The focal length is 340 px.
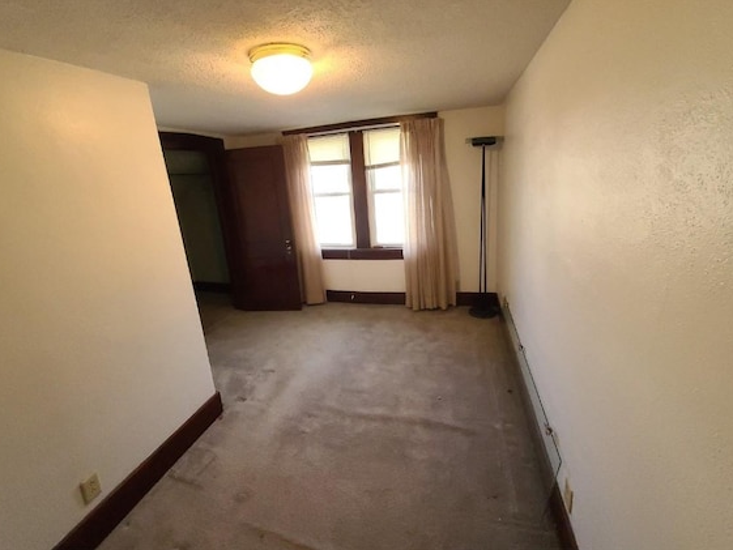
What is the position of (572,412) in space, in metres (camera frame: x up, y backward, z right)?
(-0.57, -1.42, 0.86)

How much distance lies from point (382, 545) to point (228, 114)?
320cm

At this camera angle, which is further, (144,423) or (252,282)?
(252,282)

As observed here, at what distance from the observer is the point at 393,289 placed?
426 cm

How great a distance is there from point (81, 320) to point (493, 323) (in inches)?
133

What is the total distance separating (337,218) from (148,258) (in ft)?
8.43

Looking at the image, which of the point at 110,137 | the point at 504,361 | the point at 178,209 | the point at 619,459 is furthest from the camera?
the point at 178,209

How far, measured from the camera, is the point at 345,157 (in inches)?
157

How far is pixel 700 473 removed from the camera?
0.66 m

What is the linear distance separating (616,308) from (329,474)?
165 cm

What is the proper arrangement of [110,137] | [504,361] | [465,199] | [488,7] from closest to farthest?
[488,7], [110,137], [504,361], [465,199]

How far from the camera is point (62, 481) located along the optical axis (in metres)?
1.48

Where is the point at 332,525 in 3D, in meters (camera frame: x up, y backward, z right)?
(-1.19, -1.61, -0.16)

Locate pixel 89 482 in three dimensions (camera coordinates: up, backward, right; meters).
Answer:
(-0.98, -1.58, -1.31)

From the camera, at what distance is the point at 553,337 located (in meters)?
1.74

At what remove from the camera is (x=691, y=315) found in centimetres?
67

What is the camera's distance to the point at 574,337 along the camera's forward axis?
1401mm

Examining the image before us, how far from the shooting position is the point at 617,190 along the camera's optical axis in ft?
3.24

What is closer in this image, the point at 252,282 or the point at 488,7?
the point at 488,7

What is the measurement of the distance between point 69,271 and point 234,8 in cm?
133

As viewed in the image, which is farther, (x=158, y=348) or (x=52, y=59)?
(x=158, y=348)

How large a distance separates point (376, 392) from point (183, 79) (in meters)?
2.40

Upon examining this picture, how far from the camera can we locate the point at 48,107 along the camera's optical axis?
147 centimetres
